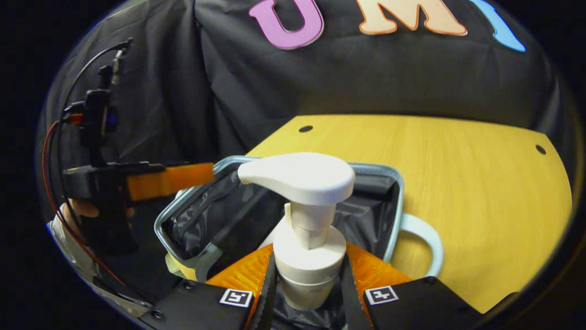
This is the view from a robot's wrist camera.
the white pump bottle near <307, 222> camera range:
8.6 centimeters
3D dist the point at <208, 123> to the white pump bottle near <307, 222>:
91.1 centimeters
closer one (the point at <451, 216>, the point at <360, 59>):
The point at <451, 216>
